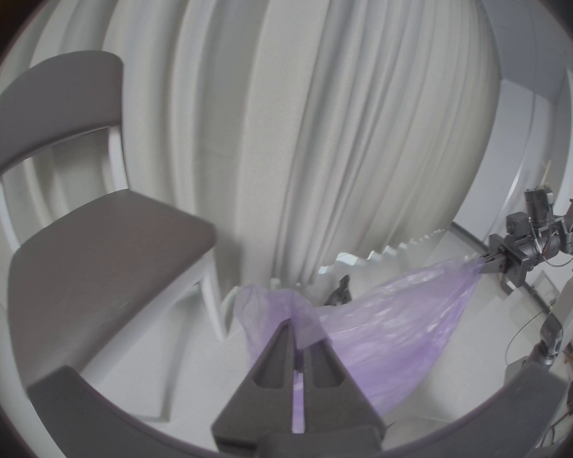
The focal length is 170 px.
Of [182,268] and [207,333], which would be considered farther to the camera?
[207,333]

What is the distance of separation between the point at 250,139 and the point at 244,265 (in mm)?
412

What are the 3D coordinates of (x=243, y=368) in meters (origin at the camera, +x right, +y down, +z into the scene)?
(-0.140, 0.433, 0.426)

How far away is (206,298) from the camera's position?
0.356 m

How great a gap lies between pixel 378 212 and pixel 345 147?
50.9 cm

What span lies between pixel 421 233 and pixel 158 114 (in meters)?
1.953

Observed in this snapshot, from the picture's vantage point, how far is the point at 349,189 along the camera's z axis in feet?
1.666

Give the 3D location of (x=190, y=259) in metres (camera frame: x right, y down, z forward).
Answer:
(-0.139, 0.043, 0.223)

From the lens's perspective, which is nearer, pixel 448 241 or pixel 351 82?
pixel 351 82

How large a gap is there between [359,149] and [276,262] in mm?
511

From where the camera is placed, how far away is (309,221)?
0.531 metres

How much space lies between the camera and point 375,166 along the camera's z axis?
1.907ft

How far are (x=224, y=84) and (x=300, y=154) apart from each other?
0.275m

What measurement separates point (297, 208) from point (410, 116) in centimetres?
62.6

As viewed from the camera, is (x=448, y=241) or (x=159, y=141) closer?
(x=159, y=141)

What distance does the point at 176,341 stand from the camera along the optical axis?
0.439 meters

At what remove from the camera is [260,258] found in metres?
0.553

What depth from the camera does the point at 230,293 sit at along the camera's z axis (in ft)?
2.159

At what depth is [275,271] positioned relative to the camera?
2.338 ft

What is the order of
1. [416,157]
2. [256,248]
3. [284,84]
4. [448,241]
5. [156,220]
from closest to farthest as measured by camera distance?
[156,220], [284,84], [256,248], [416,157], [448,241]

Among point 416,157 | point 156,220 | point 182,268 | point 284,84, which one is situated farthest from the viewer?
point 416,157

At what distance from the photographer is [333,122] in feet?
1.218

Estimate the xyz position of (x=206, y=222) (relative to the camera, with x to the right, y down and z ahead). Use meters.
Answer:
(-0.142, -0.012, 0.288)
